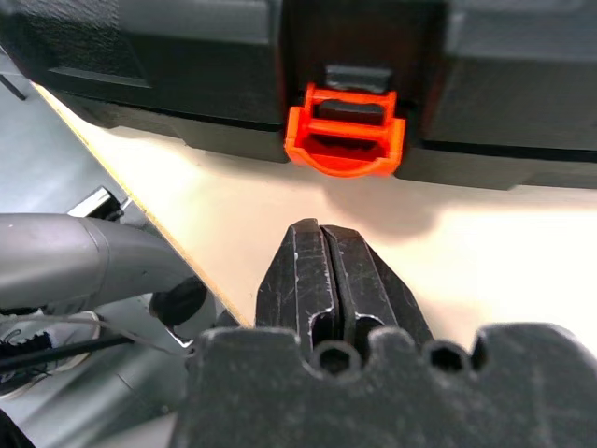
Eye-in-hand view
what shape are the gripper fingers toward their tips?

Tapered, narrowing to a blunt point

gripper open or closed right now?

Closed, or very nearly

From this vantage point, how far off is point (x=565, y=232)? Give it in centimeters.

11.6

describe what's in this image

A black gripper points at a black case with an orange latch on a light tabletop, with a grey robot arm-like tube and a shoe visible off to the left.

